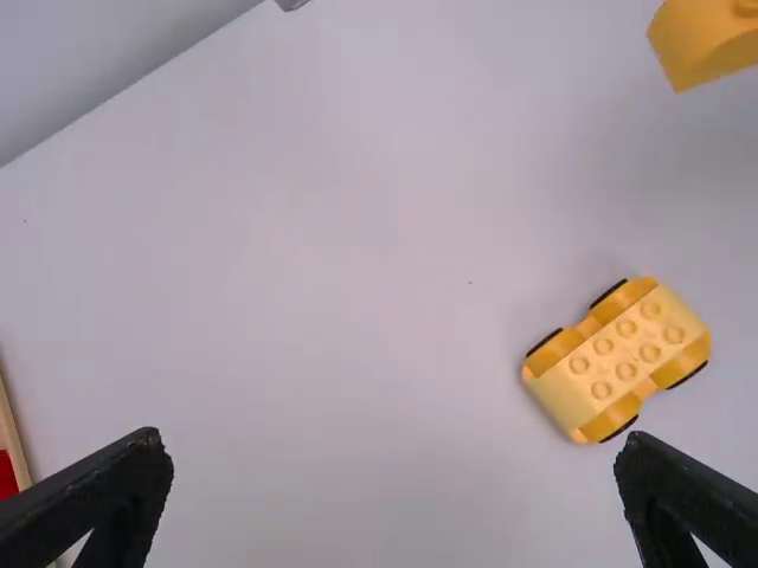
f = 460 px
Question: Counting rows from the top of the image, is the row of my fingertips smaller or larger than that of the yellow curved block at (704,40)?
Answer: larger

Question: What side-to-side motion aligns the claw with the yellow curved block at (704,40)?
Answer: right 10.6cm

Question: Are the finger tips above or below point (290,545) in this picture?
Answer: above

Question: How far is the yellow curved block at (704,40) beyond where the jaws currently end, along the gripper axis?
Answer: 10.5cm

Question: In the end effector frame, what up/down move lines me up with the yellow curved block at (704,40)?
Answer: up 8.0cm

